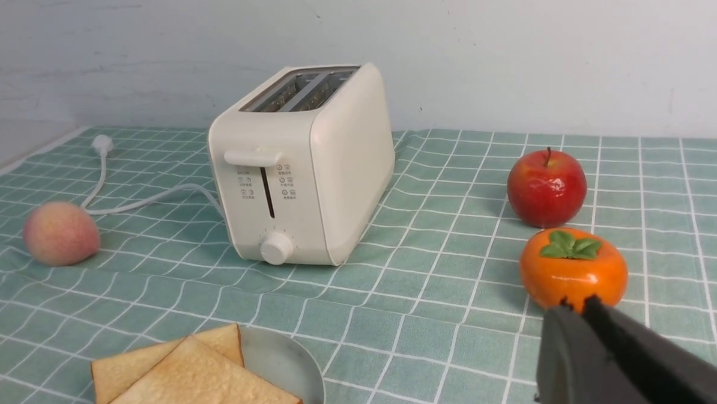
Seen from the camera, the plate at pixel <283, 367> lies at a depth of 46.0 cm.
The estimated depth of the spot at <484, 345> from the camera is 44.3 cm.
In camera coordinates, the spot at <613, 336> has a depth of 9.4 cm.
